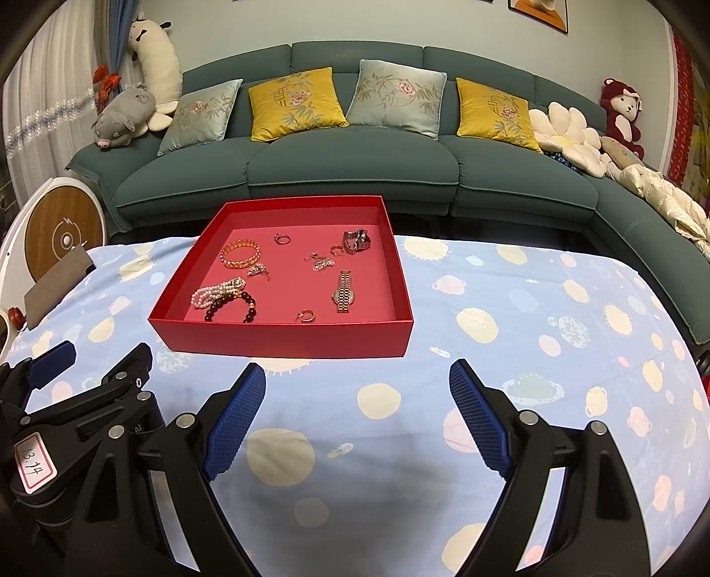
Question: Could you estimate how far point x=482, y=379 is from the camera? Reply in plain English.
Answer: I'd estimate 215 mm.

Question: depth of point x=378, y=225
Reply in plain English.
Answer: Somewhere near 400 mm.

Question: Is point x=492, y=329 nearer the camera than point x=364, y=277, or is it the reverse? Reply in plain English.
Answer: Point x=492, y=329 is nearer the lens.

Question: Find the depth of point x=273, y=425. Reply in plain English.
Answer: About 187 mm from the camera.

